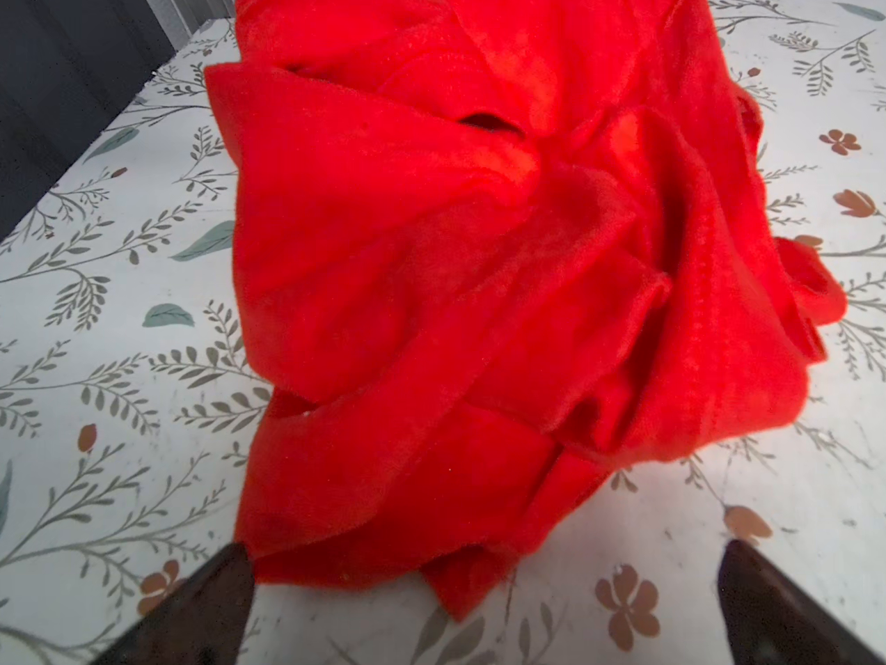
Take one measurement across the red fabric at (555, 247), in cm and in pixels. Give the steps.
Actual size ≈ 14.1 cm
Endpoints: (241, 319), (764, 201)
Size in pixels = √((764 − 241)² + (319 − 201)²) = 536 px
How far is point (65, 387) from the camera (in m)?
0.174
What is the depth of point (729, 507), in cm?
13.2
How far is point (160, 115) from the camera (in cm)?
27.9
